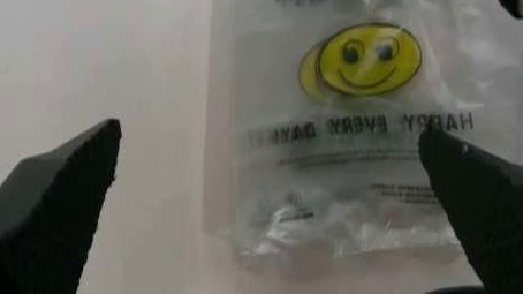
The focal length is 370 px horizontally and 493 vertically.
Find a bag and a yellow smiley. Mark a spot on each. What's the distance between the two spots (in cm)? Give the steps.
Bag: pixel (363, 32), depth ~ 40.6 cm
Yellow smiley: pixel (368, 60), depth ~ 41.1 cm
Gap across the image ~ 2.3 cm
Depth gap = 41.1 - 40.6 = 0.5 cm
Distance = sqrt(gap across the image**2 + depth gap**2) = sqrt(2.3**2 + 0.5**2) = 2.4 cm
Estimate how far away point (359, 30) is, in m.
0.406
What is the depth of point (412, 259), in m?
0.551
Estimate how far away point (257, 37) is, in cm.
36.8
